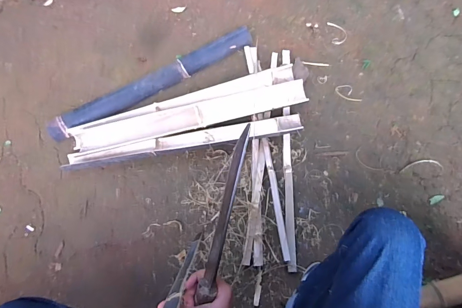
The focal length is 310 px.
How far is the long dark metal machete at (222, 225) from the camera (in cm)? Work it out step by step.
Edge pixels: (248, 123), (203, 304)
Real size ≈ 26.9 cm
Size in the image = √((248 − 203)² + (304 − 123)²) = 187 px
Depth = focal length × real size / size in the image = 310 × 26.9 / 187 = 44.6 cm
